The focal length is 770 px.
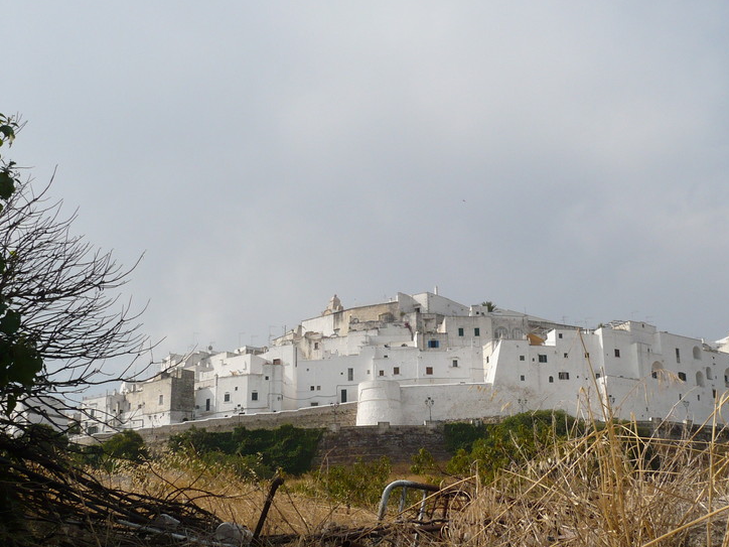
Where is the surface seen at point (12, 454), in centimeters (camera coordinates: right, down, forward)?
(-162, 84, 359)

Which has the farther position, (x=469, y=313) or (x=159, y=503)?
(x=469, y=313)

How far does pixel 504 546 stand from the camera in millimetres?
3431

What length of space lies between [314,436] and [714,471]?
38.2 metres

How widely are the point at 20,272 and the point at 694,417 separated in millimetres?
43137

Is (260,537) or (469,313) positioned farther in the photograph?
(469,313)

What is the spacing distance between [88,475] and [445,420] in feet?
125

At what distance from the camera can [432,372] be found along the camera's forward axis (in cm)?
4749

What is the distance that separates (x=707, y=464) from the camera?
12.2 ft

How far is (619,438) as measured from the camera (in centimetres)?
345

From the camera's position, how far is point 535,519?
3546mm

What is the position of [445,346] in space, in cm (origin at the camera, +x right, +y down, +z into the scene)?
(543, 486, 5082)

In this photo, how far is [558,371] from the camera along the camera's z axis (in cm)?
4270

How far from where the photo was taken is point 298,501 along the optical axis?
667cm

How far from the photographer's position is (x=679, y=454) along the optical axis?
12.1 ft

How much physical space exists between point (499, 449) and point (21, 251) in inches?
313

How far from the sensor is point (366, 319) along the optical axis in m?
57.7

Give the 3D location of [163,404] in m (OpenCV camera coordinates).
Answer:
(-13.05, 8.57, 50.38)

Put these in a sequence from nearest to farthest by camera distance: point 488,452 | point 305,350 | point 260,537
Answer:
1. point 260,537
2. point 488,452
3. point 305,350

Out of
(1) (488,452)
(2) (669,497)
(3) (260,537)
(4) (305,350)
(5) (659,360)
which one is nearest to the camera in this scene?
(2) (669,497)

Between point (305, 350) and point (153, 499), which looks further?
point (305, 350)

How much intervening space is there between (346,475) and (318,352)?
4078 cm

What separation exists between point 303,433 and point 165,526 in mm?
37876
